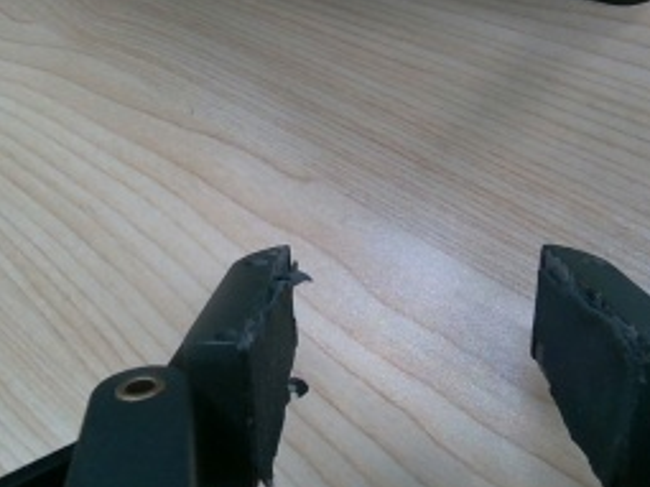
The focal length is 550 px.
Question: Quick one: point (414, 411) or point (8, 177), which is farther out from the camera?
Answer: point (8, 177)

Question: Quick one: point (363, 123) or point (577, 457), which is farther out from the camera?
Answer: point (363, 123)

Question: Quick one: point (126, 406) or point (230, 138), which is farther out from the camera?
Answer: point (230, 138)

Question: Can you estimate how far point (230, 138) is from point (577, 457), in centimeters? Just the number.
Answer: 13

Question: Compute the norm of the vector from point (8, 177) to point (414, 411). Give it in centimeters. Just the number.
Answer: 17

Question: Could you estimate how far point (205, 34) is from the camera, in centimeters? Just the number.
Answer: 20

